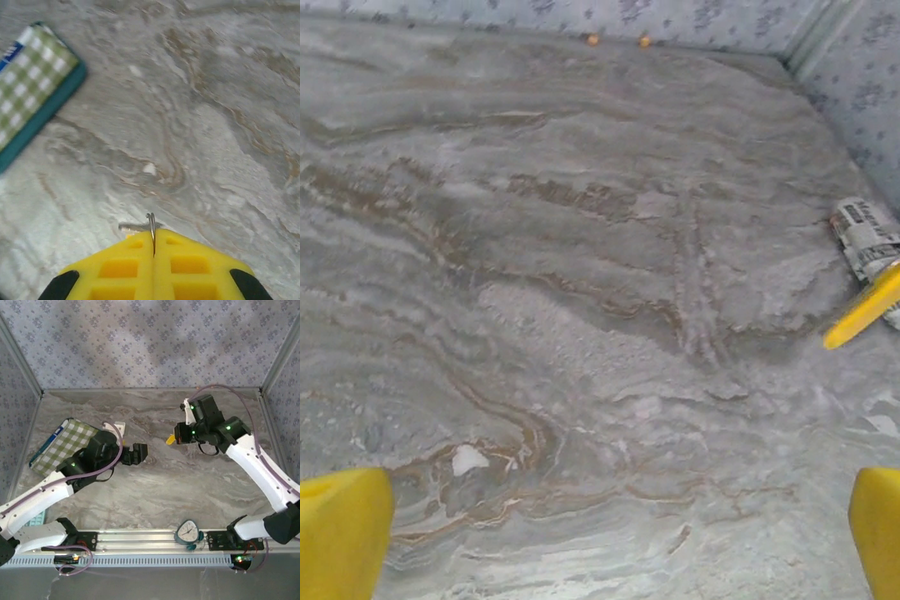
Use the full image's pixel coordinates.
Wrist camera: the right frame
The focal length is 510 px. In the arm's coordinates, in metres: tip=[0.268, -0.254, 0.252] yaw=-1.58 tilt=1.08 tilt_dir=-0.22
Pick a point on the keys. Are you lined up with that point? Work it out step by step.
Keys: pixel (883, 295)
Where the gripper would land if it went straight down: (464, 593)
Offset right in the image ≈ 0.097 m
Offset up in the image ≈ 0.075 m
Image right, in the arm's axes = (cos(yaw), sin(yaw)) = (cos(-1.58), sin(-1.58)) = (-0.009, -1.000)
Image up, in the arm's axes = (-sin(yaw), cos(yaw)) = (1.000, -0.009)
Move = offset right × image right + offset up × image up = 0.097 × (-0.009, -1.000) + 0.075 × (1.000, -0.009) = (0.074, -0.098) m
Target = tip + move = (0.268, -0.254) + (0.074, -0.098) = (0.342, -0.352) m
Length of the move = √(0.074² + (-0.098)²) = 0.123 m
Lined up (within 0.02 m)? 0.123 ≥ 0.02, so no
